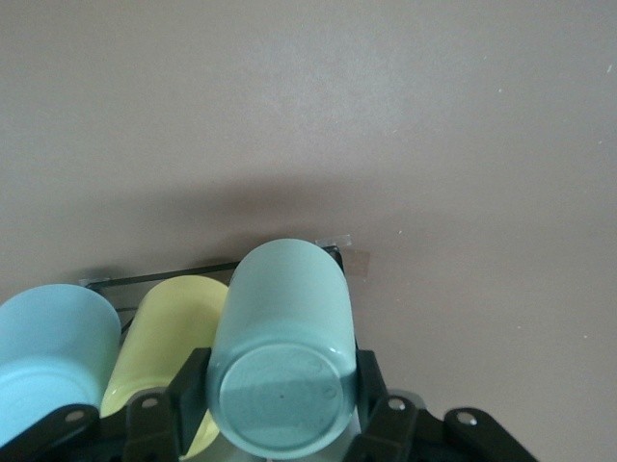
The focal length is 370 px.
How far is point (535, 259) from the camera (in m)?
0.331
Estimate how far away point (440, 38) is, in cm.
28.5
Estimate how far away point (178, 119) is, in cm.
29.1
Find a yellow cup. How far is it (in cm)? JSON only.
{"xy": [169, 332], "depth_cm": 20.4}
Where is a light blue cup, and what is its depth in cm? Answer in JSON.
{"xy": [48, 357], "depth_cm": 19.7}
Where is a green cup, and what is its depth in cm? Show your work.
Position in the image: (284, 318)
Opposite edges: (212, 348), (355, 348)
Size in the image = 355 - 212 = 143 px
Real size: about 5.3 cm
Depth = focal length * real size / size in the image = 370 * 5.3 / 143 = 13.7 cm
